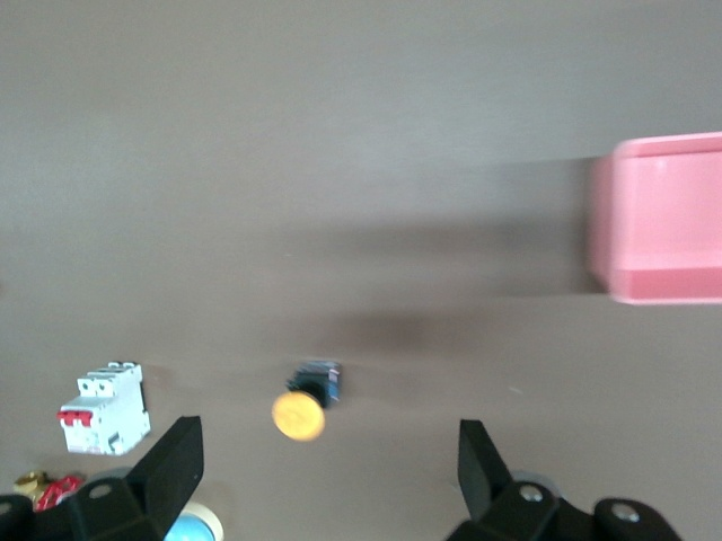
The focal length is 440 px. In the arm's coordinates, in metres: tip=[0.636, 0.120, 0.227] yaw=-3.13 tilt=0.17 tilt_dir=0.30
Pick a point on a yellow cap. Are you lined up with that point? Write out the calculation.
Yellow cap: pixel (299, 417)
Where the gripper would land: (390, 297)
Offset right in the picture ≈ -0.063 m
Offset up in the picture ≈ -0.079 m
Picture right, in the arm's axes = (cos(yaw), sin(yaw)) = (cos(-3.13), sin(-3.13)) = (-1.000, -0.012)
Picture up, in the arm's axes = (-sin(yaw), cos(yaw)) = (0.012, -1.000)
Move = offset right × picture right + offset up × picture up = -0.063 × (-1.000, -0.012) + (-0.079) × (0.012, -1.000) = (0.062, 0.080) m
Target = tip + move = (0.636, 0.120) + (0.062, 0.080) = (0.698, 0.200) m
Distance to move = √(0.062² + 0.080²) = 0.101 m
Lined up (within 0.02 m)? 0.101 ≥ 0.02, so no
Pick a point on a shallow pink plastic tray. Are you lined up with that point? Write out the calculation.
Shallow pink plastic tray: pixel (656, 233)
Where the gripper would land: (390, 297)
Offset right in the picture ≈ 0.214 m
Offset up in the picture ≈ 0.058 m
Picture right, in the arm's axes = (cos(yaw), sin(yaw)) = (cos(-3.13), sin(-3.13)) = (-1.000, -0.012)
Picture up, in the arm's axes = (-sin(yaw), cos(yaw)) = (0.012, -1.000)
Move = offset right × picture right + offset up × picture up = 0.214 × (-1.000, -0.012) + 0.058 × (0.012, -1.000) = (-0.213, -0.061) m
Target = tip + move = (0.636, 0.120) + (-0.213, -0.061) = (0.423, 0.059) m
Distance to move = √((-0.213)² + (-0.061)²) = 0.222 m
Lined up (within 0.02 m)? 0.222 ≥ 0.02, so no
